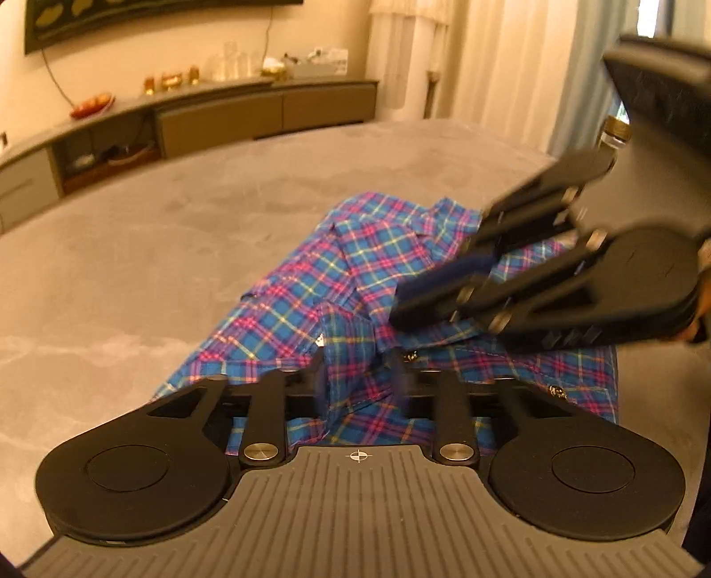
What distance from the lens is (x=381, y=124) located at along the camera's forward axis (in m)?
0.613

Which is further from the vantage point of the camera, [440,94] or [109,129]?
[440,94]

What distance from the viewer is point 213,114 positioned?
1159 millimetres

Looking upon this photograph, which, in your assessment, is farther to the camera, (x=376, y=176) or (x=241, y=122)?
(x=241, y=122)

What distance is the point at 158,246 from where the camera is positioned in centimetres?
26.0

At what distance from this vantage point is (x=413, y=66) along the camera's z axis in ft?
5.145

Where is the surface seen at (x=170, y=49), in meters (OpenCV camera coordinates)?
(-0.911, -1.110, 1.094)

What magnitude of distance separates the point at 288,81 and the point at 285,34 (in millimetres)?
371

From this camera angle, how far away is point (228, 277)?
23.9 centimetres

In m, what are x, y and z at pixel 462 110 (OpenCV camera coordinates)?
(0.607, -1.039, 1.758)

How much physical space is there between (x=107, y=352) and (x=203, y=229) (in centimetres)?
14.9

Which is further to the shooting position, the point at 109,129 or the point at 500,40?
the point at 500,40

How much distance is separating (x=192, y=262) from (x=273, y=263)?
70 mm

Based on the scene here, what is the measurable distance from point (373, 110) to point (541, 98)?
0.945 m

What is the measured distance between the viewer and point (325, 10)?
142.8cm

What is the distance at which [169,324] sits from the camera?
0.198 metres

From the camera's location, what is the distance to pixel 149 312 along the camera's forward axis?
0.665 ft
